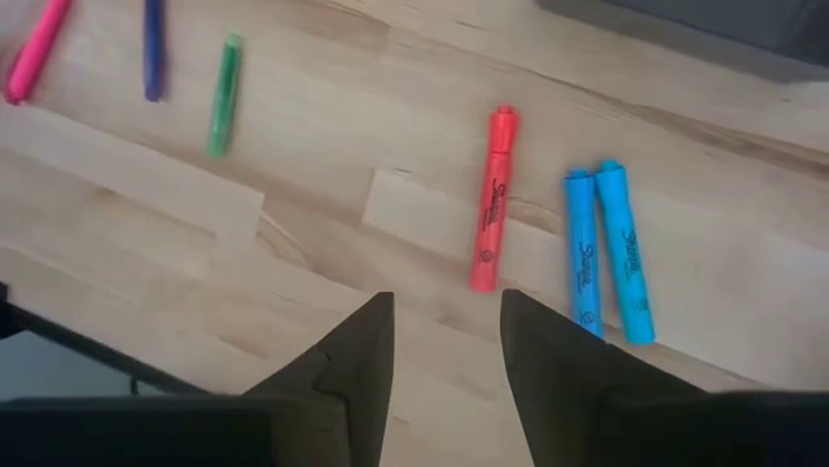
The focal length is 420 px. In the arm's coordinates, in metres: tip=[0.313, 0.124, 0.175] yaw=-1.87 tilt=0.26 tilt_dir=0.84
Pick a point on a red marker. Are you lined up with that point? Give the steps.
Red marker: at (492, 195)
Where the gripper would land: (489, 200)
Gap right in the picture: about 0.002 m
Gap up in the picture: about 0.004 m
Picture right, in the arm's axes = (cos(yaw), sin(yaw)) = (cos(-1.87), sin(-1.87)) = (-0.295, -0.956)
Picture up, in the arm's axes = (-sin(yaw), cos(yaw)) = (0.956, -0.295)
Move = gap right * picture right + gap up * picture up = 0.002 * (-0.295, -0.956) + 0.004 * (0.956, -0.295) = (0.003, -0.003) m
Goal = tip + move = (0.313, 0.124) + (0.003, -0.003) = (0.316, 0.121) m
Distance to move = sqrt(0.003^2 + (-0.003)^2) = 0.004 m
Lined up (within 0.02 m)? 0.004 < 0.02, so yes
